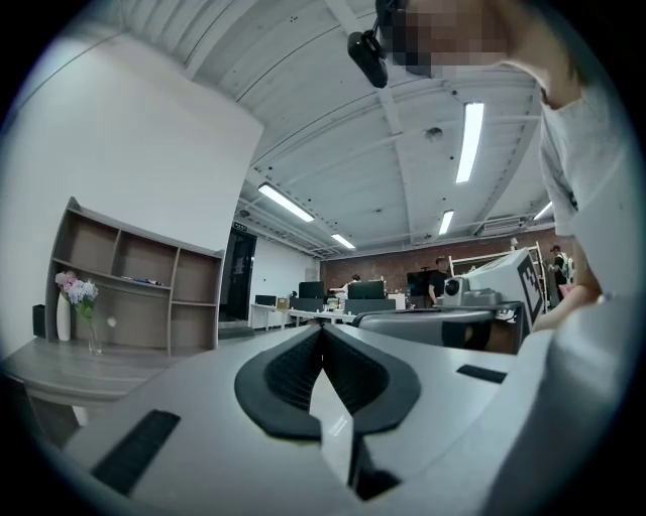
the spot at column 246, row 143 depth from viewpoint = 1.2 m
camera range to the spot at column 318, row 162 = 2.0 m
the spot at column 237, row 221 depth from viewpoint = 3.3 m
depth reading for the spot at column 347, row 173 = 2.2 m
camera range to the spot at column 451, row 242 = 3.9 m
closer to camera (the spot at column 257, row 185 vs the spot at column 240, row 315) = the spot at column 257, row 185
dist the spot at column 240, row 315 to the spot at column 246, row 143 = 3.7 m
